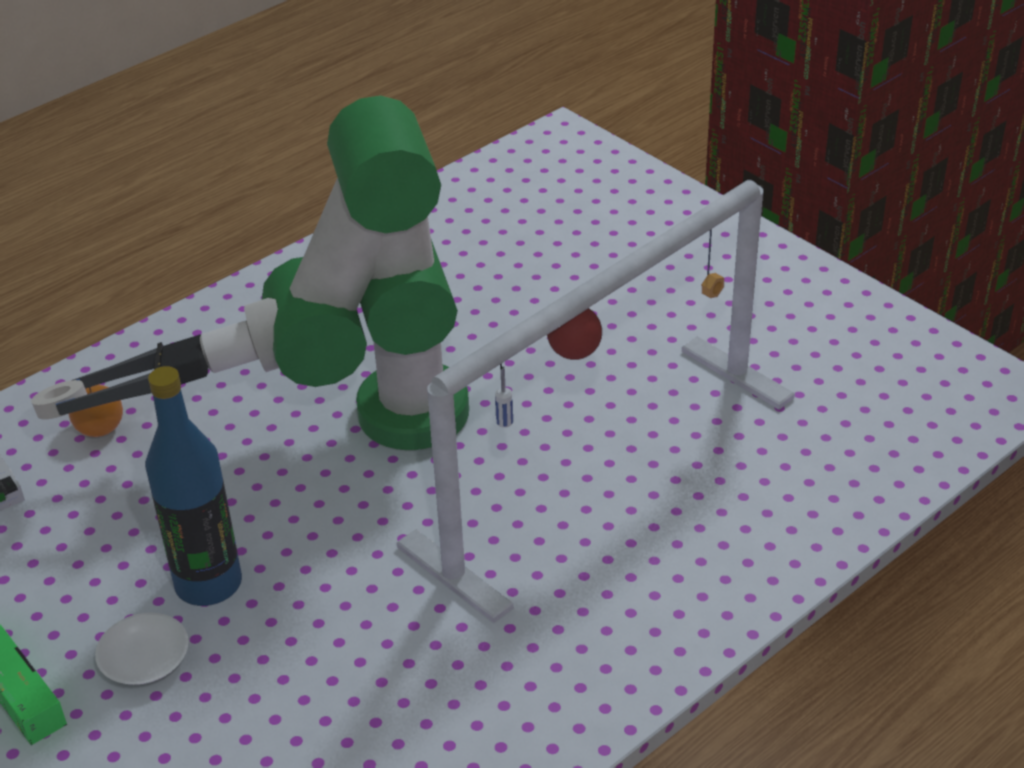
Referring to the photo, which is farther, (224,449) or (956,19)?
(956,19)

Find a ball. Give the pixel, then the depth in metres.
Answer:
(577, 336), 1.749 metres

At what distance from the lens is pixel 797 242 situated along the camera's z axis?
2295mm

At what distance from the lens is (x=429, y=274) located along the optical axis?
1.865 metres

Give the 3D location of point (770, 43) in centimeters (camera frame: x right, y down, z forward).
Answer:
(42.2, -55.6, 270.0)

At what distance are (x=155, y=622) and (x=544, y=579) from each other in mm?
426

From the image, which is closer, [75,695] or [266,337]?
[75,695]

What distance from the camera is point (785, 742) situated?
277.3 centimetres

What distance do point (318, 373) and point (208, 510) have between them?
0.235 meters

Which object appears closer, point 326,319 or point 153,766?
point 153,766

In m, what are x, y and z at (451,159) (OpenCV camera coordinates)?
(-0.152, -0.563, 4.141)

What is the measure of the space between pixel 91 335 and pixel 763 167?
5.253 feet

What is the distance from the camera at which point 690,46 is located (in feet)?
14.873

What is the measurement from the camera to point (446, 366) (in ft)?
6.760

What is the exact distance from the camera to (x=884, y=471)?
6.391 ft

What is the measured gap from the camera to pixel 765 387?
6.722ft

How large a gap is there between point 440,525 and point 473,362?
0.207m

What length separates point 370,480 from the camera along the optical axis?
6.432 feet
